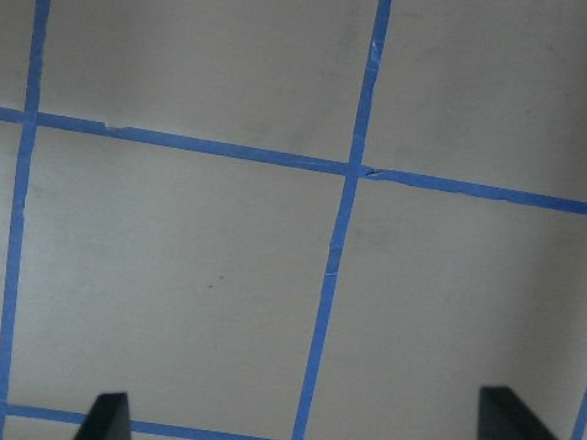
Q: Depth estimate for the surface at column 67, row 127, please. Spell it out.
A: Forty-two centimetres
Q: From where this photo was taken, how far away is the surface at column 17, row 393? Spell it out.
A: Forty-six centimetres
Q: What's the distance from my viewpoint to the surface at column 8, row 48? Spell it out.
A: Forty centimetres
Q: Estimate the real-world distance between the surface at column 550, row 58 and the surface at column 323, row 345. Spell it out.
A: Twenty-nine centimetres
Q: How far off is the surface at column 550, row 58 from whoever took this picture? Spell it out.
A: Forty-four centimetres
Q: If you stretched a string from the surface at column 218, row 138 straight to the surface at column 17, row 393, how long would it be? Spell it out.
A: Twenty-seven centimetres
